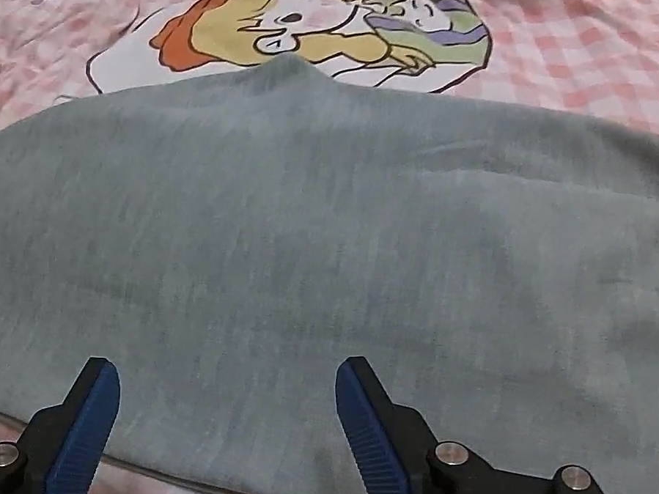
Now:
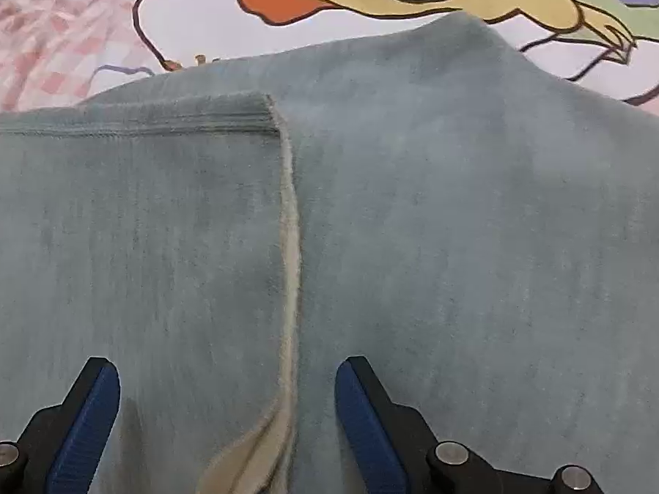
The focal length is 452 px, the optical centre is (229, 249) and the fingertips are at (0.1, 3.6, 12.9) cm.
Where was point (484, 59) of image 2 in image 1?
[298, 78]
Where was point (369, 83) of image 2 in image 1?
[223, 96]
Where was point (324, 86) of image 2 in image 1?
[196, 99]
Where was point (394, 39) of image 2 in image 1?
[244, 72]
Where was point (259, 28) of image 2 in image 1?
[167, 75]
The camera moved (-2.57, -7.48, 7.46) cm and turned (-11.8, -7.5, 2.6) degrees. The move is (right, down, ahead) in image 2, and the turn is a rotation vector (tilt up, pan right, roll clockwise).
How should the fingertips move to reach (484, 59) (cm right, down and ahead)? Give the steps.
In image 1: (298, 78)
Lens distortion: too large to triangulate
Depth ~ 12.3 cm
Right of the camera ~ 8.5 cm
Down from the camera ~ -6.3 cm
From the fingertips = (right, down, depth) - fingertips = (8.5, -6.3, 12.3) - (0.1, 3.6, 12.9) = (8.4, -9.9, -0.6) cm
Is that point where the fingertips would close? no
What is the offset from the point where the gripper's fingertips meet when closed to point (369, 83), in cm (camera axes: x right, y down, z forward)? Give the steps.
In image 1: (223, 96)
Lens distortion: significant, but it mostly cancels in the depth
Corrected for the turn = (223, 96) rotated by (11.8, 7.5, -2.6) degrees = (275, -20)
Parallax in y = -20 - 83 = -103 px
Pixels from centre = -20 - 249 = -269 px
Depth = (focal length * move down - pixels from centre * move ahead) / parallax = (452 * (-7.48) - (-269) * 7.46) / (-103) = (-3380.96 - (-2006.74)) / (-103) = -1374.22 / (-103) = 13.3 cm
Right of the camera ~ 4.5 cm
Down from the camera ~ -5.3 cm
From the fingertips = (right, down, depth) - fingertips = (4.5, -5.3, 13.3) - (0.1, 3.6, 12.9) = (4.4, -8.9, 0.4) cm
Is that point where the fingertips would close? no
